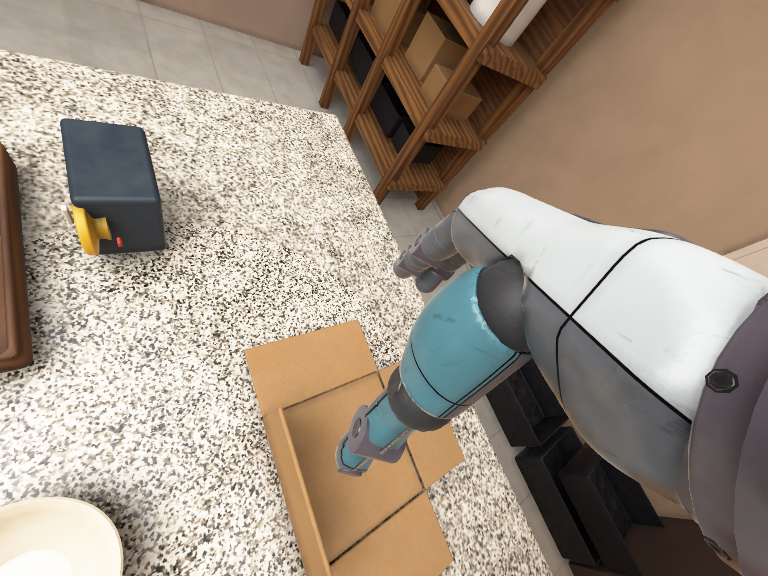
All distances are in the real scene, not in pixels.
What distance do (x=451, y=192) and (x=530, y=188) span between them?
701 millimetres

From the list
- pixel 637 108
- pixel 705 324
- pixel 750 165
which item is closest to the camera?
pixel 705 324

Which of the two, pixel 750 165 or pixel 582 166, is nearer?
pixel 750 165

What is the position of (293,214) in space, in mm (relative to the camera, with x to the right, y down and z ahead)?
(-200, -163, 674)

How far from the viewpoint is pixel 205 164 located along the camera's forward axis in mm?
622

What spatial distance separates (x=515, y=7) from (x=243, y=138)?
4.428ft

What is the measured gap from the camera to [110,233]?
0.421 meters

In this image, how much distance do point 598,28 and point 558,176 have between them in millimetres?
774

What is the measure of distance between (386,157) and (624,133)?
1.392 meters

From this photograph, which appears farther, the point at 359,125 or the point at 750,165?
the point at 359,125

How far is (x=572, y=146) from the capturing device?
188.1cm

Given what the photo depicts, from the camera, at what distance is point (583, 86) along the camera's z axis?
178.7 centimetres

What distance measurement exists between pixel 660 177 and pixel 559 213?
83.21 inches

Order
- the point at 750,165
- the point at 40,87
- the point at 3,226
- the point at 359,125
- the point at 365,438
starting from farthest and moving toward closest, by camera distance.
the point at 359,125
the point at 750,165
the point at 40,87
the point at 3,226
the point at 365,438

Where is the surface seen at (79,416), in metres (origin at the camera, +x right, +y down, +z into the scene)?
(-0.377, 0.159, 0.377)

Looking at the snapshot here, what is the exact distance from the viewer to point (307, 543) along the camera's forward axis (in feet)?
1.240

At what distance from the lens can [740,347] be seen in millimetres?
49

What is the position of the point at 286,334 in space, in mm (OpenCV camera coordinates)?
(-175, 84, 548)

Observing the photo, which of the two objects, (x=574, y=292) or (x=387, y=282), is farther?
(x=387, y=282)

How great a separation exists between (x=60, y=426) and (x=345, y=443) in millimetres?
426

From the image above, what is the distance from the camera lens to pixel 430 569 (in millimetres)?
481

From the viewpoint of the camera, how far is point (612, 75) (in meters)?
1.675

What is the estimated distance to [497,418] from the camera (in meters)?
2.017
